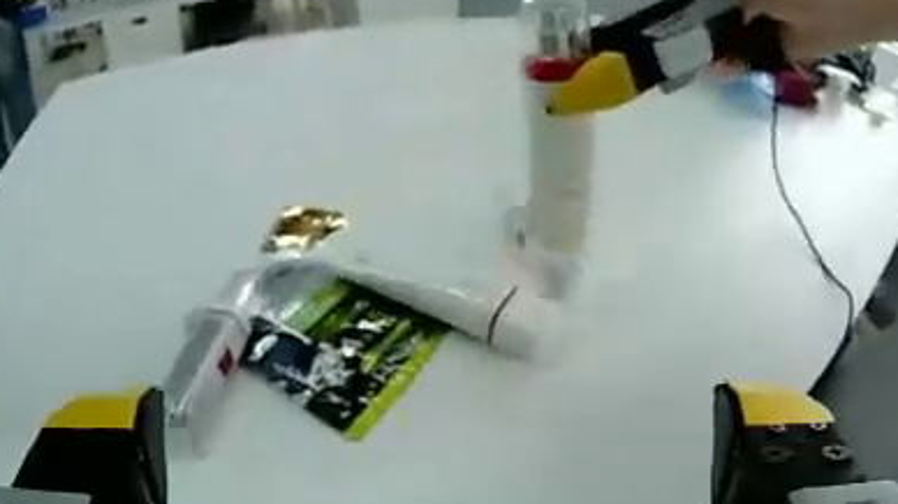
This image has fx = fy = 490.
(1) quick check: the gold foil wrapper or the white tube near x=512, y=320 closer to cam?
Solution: The white tube
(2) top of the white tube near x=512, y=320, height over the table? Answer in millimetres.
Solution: 27 millimetres
